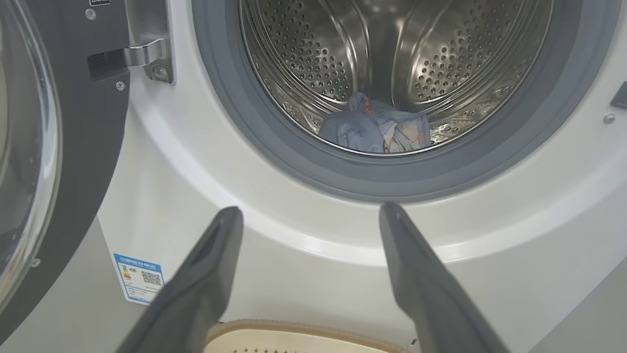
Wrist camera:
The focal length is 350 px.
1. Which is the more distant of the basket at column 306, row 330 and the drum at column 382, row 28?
The drum
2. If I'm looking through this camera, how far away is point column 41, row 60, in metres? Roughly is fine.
0.19 m
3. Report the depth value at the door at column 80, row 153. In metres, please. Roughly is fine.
0.24 m
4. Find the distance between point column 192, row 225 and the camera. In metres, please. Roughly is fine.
0.40 m
